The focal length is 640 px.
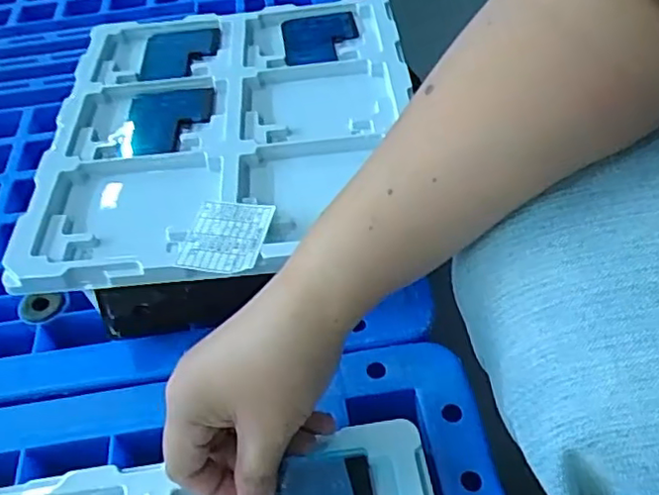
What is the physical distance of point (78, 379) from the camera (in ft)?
1.31

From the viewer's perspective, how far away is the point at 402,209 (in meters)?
0.26

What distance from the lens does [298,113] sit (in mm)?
500

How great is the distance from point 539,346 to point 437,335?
0.442 feet

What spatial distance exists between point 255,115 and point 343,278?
261mm

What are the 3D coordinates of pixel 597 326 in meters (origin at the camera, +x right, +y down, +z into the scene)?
(0.106, 0.031, 0.254)

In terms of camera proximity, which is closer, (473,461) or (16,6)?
(473,461)

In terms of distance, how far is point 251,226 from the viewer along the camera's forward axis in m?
0.41

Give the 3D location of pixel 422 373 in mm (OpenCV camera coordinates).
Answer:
(56, 76, 386)

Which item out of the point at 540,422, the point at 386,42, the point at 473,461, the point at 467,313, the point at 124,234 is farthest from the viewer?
the point at 386,42

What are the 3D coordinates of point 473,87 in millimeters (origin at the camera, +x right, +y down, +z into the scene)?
(57, -64, 255)

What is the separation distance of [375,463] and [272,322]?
0.11m

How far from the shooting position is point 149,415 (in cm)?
38.0

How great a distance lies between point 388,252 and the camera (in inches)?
10.65

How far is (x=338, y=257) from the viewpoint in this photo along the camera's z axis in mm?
270

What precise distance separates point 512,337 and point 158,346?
0.23 m

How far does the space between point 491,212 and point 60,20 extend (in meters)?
0.61

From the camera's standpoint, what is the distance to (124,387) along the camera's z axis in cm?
39.4

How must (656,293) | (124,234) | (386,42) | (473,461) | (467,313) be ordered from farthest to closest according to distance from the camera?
1. (386,42)
2. (124,234)
3. (473,461)
4. (467,313)
5. (656,293)

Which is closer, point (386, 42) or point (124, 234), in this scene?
point (124, 234)

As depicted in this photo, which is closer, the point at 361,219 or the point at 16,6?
the point at 361,219

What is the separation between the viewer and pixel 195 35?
1.962 ft

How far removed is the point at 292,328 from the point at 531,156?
0.12 m
